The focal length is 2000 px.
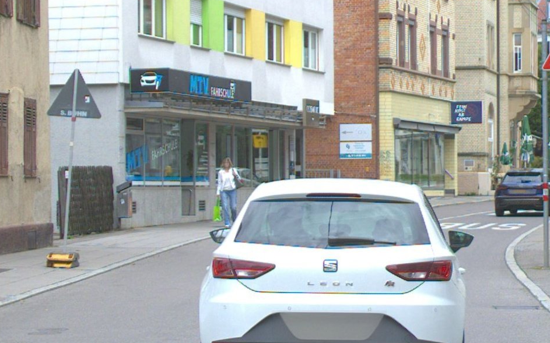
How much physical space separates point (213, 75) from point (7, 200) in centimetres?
1694

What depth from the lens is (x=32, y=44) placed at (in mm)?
35184

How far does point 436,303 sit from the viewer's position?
12098 mm

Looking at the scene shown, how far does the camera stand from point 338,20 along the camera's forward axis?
64.0 metres

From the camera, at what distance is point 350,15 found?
214 feet

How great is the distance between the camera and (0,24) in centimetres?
3284

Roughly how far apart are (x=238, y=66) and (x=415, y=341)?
42841 millimetres

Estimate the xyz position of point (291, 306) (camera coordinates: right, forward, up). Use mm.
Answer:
(98, 12073, -809)

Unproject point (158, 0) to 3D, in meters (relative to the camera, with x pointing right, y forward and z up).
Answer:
(-2.87, 49.49, 4.18)

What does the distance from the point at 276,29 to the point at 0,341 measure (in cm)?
4029

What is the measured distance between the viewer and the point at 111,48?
1884 inches

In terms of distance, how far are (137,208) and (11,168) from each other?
13.7 metres

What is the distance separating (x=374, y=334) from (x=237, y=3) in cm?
4282

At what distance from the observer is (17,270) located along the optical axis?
29.0m

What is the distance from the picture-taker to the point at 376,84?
72.3 m

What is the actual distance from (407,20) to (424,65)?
258 cm

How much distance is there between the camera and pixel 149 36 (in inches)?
1900

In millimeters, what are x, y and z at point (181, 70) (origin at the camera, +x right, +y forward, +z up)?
(-2235, 48030, 2394)
